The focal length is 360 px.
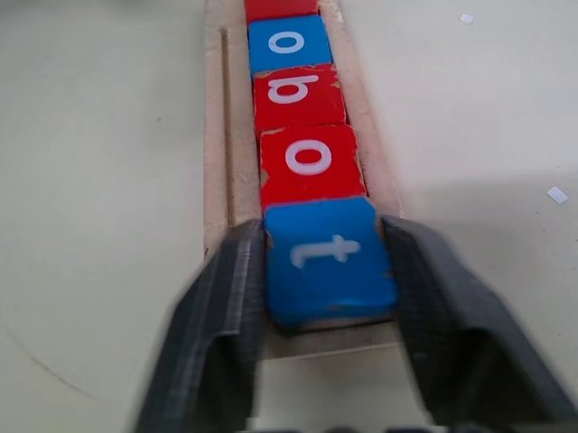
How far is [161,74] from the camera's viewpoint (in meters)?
0.152

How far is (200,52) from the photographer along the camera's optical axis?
157 millimetres

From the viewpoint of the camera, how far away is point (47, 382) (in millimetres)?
96

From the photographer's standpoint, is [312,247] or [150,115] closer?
[312,247]

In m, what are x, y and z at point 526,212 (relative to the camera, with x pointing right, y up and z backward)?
(0.076, 0.001, -0.111)

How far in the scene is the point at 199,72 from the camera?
0.494 feet

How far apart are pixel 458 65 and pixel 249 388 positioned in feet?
0.472

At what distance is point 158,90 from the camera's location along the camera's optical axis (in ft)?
0.483

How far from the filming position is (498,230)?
0.357 feet

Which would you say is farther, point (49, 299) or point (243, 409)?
point (49, 299)

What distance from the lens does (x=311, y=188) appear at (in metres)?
0.105

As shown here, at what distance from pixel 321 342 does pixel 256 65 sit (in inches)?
4.03

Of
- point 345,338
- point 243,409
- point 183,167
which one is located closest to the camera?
point 243,409

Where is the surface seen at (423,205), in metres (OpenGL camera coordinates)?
(0.044, 0.003, -0.114)

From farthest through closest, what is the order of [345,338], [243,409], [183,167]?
[183,167], [345,338], [243,409]

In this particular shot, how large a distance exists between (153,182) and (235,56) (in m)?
0.064

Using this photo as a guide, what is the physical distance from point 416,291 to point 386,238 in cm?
2.1

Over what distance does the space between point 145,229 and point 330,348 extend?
6.9cm

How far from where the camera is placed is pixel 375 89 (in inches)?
5.52

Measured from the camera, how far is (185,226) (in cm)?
11.4

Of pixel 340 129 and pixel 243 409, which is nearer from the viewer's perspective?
pixel 243 409

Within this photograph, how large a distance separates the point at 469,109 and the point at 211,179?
9.8cm

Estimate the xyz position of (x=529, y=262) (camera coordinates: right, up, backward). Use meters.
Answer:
(0.071, -0.014, -0.103)
